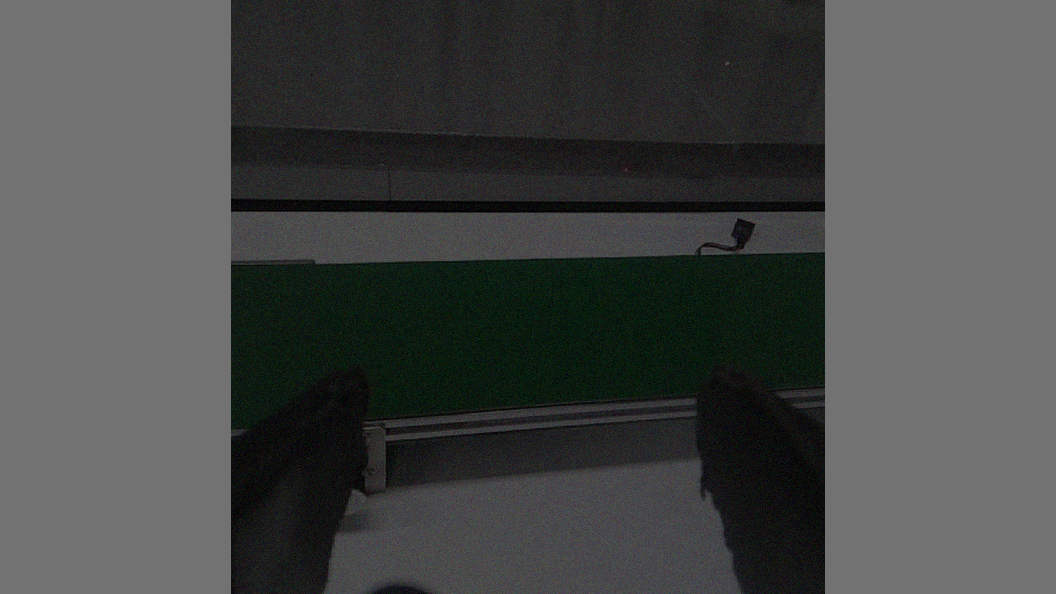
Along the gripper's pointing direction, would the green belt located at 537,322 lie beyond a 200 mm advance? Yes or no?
yes
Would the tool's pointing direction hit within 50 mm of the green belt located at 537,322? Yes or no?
no
